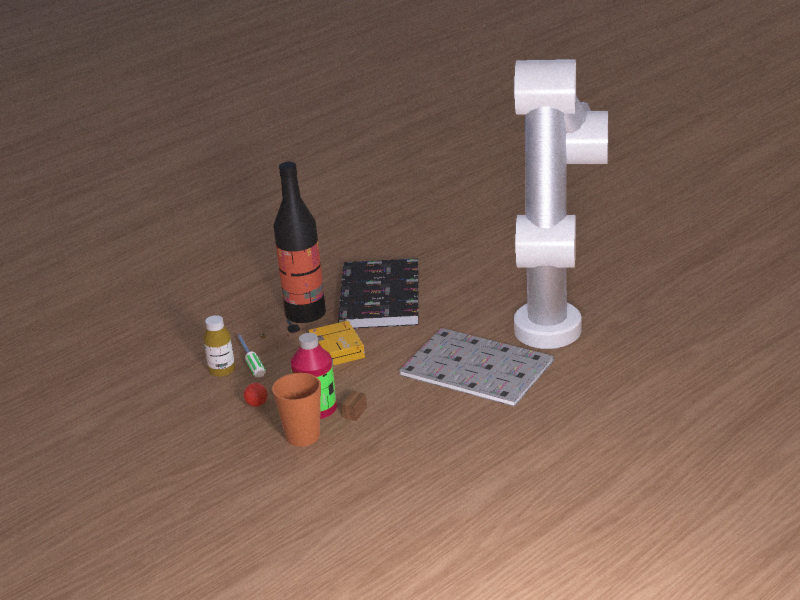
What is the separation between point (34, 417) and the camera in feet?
7.733

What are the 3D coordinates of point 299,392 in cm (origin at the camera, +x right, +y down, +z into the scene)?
(-16.2, 14.9, 225.1)

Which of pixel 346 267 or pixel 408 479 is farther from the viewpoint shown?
pixel 346 267

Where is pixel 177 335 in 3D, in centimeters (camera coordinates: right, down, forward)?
(-40.7, 6.5, 255.2)

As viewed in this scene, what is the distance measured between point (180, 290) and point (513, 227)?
677mm

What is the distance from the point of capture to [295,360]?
225.9 cm

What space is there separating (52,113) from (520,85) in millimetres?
1634

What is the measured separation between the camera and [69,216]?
300.5 cm

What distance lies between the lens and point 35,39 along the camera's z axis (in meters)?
4.003

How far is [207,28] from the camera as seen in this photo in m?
3.981

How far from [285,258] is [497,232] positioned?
1.677ft

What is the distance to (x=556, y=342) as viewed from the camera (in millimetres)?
2416

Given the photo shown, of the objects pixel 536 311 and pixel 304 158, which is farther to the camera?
pixel 304 158

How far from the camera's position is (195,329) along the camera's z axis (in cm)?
256.6

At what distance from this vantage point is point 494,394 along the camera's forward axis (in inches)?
90.69

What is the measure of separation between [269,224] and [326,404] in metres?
0.718

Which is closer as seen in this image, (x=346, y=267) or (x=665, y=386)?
(x=665, y=386)
